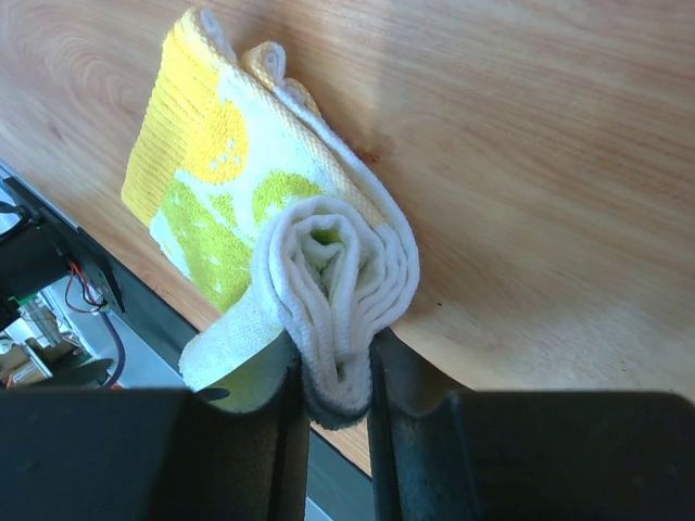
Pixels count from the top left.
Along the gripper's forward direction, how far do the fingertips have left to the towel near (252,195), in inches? approx. 0.8 in
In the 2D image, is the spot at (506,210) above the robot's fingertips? yes
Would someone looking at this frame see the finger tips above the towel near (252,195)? no
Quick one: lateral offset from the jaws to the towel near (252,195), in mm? left by 27 mm
